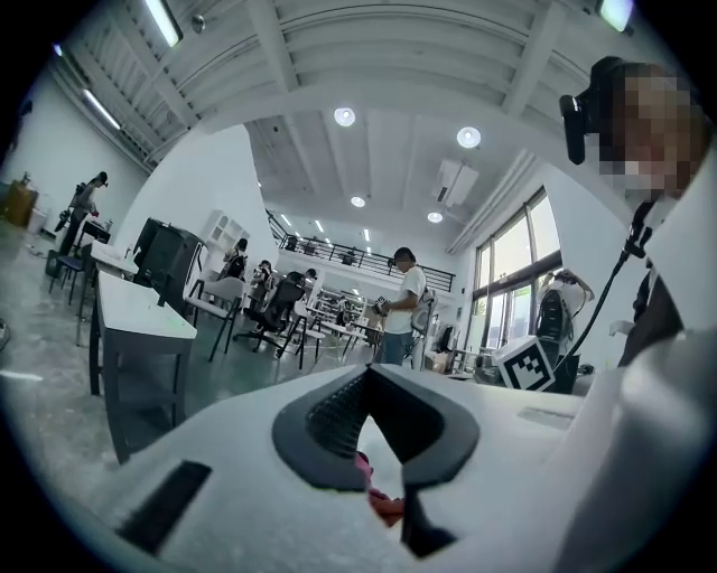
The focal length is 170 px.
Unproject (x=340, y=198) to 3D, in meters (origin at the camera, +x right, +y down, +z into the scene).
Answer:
(-0.952, -3.363, 6.491)

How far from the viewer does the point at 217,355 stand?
123.7cm

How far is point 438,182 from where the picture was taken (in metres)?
4.256

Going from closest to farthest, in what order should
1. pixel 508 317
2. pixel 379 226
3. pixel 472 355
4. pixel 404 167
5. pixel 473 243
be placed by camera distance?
pixel 508 317, pixel 472 355, pixel 404 167, pixel 473 243, pixel 379 226

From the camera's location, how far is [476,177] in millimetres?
3533

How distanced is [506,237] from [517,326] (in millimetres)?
2482

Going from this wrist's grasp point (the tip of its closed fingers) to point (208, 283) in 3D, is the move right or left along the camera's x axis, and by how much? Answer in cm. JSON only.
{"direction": "left", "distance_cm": 159.2}

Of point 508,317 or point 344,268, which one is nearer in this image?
point 508,317

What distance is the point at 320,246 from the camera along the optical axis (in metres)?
6.513

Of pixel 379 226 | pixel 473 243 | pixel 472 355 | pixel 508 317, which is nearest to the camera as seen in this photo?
pixel 508 317

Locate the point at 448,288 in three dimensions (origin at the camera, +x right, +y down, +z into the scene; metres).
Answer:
(3.236, 0.281, 6.041)

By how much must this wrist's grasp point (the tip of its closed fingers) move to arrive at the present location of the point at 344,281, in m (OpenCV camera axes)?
(-0.719, -0.030, 6.245)

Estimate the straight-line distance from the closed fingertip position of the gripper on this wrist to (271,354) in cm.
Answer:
233.7

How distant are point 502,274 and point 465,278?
5.438 feet

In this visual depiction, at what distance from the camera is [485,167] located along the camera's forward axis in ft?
11.139

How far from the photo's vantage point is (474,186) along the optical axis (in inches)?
159.46

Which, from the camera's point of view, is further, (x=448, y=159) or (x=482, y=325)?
(x=482, y=325)

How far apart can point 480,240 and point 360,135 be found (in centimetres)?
496.6

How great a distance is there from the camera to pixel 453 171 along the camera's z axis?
3.672m

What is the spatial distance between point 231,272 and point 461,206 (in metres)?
6.473

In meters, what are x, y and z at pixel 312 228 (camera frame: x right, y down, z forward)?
(-2.174, -2.209, 6.853)

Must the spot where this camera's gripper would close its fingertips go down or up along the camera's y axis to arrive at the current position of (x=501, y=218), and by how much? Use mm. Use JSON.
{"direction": "up", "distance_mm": 1767}

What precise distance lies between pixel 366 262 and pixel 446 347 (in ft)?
13.429

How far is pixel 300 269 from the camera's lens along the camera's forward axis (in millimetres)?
6092

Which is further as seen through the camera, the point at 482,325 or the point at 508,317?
the point at 482,325

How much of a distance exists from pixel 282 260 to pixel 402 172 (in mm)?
5147

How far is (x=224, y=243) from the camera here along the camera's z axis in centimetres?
284.7
